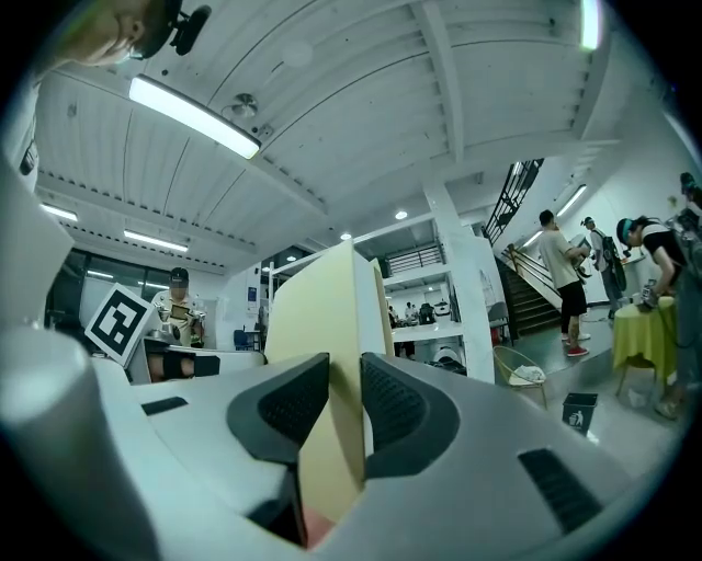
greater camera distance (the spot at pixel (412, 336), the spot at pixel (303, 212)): the spot at pixel (303, 212)
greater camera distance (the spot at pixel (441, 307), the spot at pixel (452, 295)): the spot at pixel (441, 307)
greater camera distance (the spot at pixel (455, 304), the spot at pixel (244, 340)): the spot at pixel (244, 340)
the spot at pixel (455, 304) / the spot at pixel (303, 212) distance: 2.32 m
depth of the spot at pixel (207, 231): 2.35 m
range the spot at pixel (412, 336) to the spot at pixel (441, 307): 4.70 m
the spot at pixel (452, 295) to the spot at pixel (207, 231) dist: 3.68 m
